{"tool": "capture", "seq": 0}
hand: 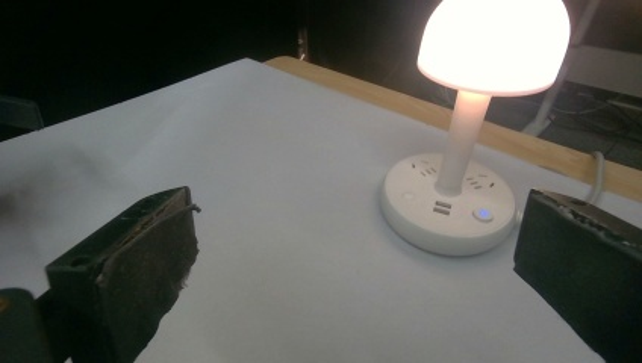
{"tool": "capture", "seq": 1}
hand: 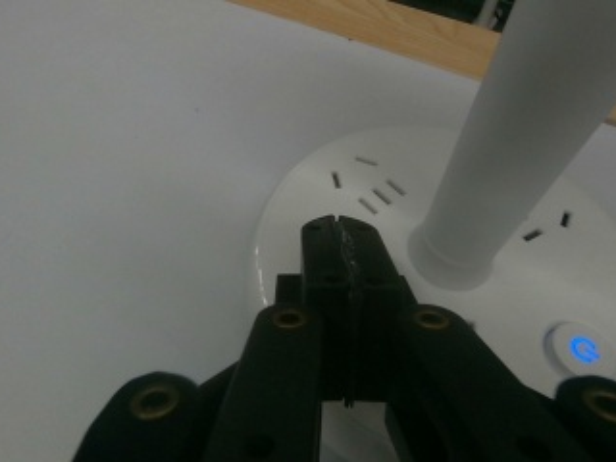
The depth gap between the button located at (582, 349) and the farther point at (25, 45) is 5 inches.
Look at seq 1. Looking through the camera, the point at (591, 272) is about 5 inches away.
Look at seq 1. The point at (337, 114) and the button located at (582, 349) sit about 6 inches from each other.
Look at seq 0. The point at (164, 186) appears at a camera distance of 14 inches.
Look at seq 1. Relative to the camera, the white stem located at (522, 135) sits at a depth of 3 inches.
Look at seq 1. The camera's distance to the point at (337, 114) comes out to 8 inches.
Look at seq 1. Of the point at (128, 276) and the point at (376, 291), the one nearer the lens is the point at (376, 291).
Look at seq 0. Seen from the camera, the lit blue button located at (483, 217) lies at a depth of 11 inches.
